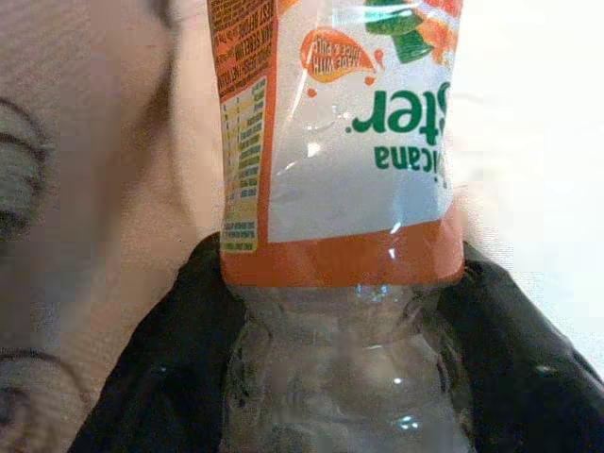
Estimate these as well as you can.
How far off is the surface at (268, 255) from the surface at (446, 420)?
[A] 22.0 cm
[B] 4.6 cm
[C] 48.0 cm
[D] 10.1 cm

B

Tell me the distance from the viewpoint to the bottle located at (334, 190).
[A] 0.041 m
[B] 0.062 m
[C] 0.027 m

B

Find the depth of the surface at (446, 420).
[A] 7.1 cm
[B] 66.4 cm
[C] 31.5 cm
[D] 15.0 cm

A

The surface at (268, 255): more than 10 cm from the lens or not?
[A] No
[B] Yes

A

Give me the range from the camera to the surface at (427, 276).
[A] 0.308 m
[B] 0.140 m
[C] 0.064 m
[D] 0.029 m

C

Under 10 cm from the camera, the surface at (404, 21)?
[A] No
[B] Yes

B

